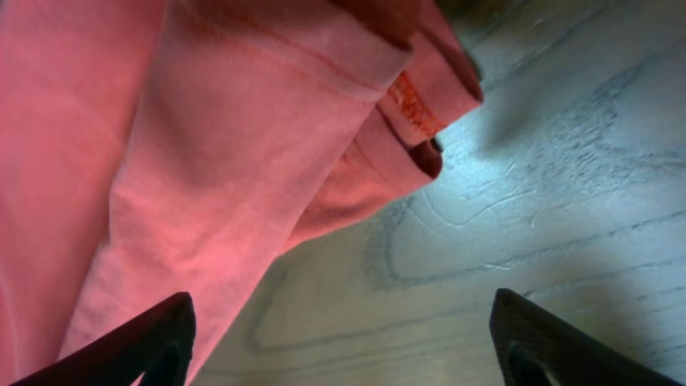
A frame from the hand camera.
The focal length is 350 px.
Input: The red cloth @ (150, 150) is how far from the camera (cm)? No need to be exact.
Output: Approximately 12 centimeters
